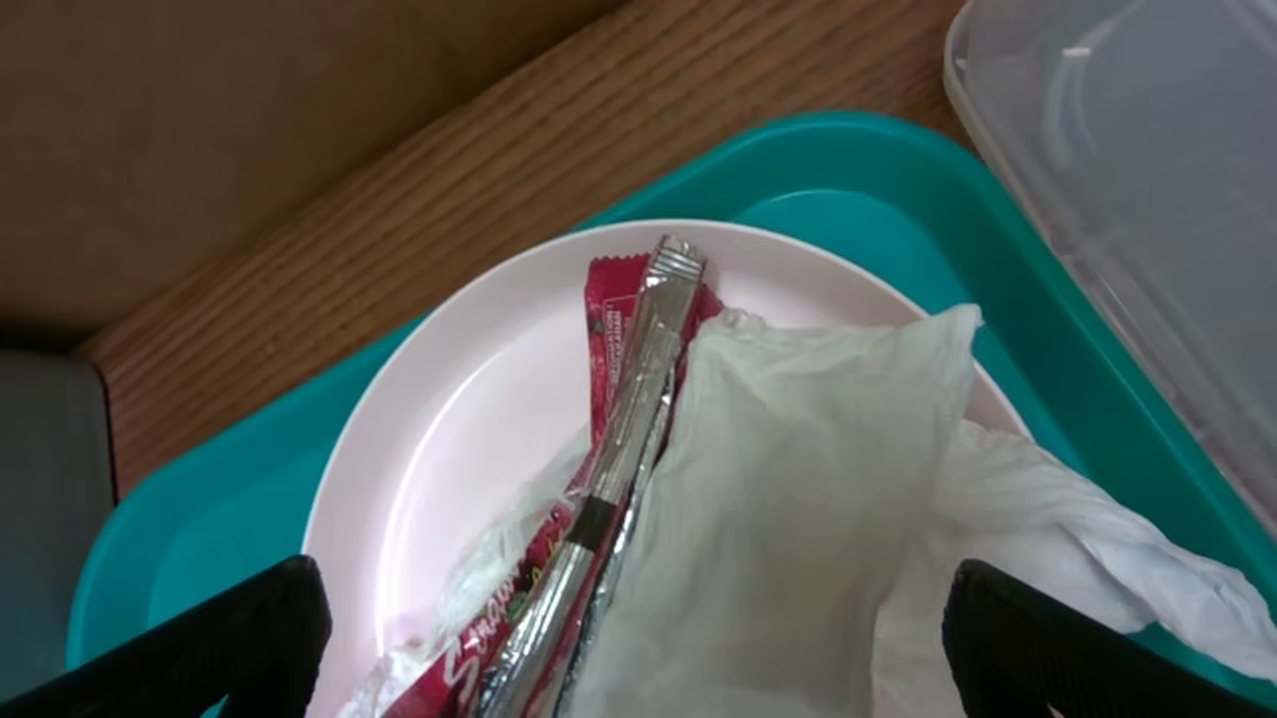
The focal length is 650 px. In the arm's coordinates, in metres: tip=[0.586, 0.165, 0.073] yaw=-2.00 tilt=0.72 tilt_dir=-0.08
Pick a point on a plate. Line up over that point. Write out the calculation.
Plate: pixel (471, 409)
Where the gripper would land: (697, 568)
Error right in the picture ≈ -0.069 m
Error up in the picture ≈ 0.041 m
Picture right, in the arm's axes = (cos(yaw), sin(yaw)) = (cos(-2.00), sin(-2.00)) = (-0.416, -0.909)
Picture up, in the arm's axes = (-sin(yaw), cos(yaw)) = (0.909, -0.416)
Move = error right × picture right + error up × picture up = -0.069 × (-0.416, -0.909) + 0.041 × (0.909, -0.416) = (0.066, 0.046) m
Goal = tip + move = (0.586, 0.165) + (0.066, 0.046) = (0.652, 0.211) m
Distance to move = √(0.066² + 0.046²) = 0.080 m
Lined up before the move (within 0.02 m)? 0.080 ≥ 0.02, so no
